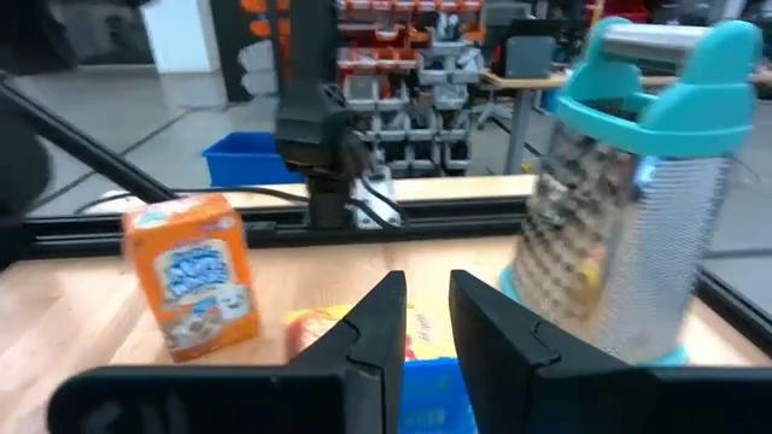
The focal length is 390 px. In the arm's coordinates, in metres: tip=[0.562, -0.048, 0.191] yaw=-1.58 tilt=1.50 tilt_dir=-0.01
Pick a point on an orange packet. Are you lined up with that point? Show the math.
Orange packet: at (194, 276)
Spot straight below the gripper: below the picture
Offset right in the picture ≈ -0.158 m
Offset up in the picture ≈ 0.156 m
Picture right, in the arm's axes = (cos(yaw), sin(yaw)) = (cos(-1.58), sin(-1.58)) = (-0.009, -1.000)
Picture up, in the arm's axes = (-sin(yaw), cos(yaw)) = (1.000, -0.009)
Move = offset right × picture right + offset up × picture up = -0.158 × (-0.009, -1.000) + 0.156 × (1.000, -0.009) = (0.157, 0.157) m
Goal = tip + move = (0.562, -0.048) + (0.157, 0.157) = (0.719, 0.109) m
Distance to move = √(0.157² + 0.157²) = 0.222 m
Lined up (within 0.02 m)? 0.222 ≥ 0.02, so no
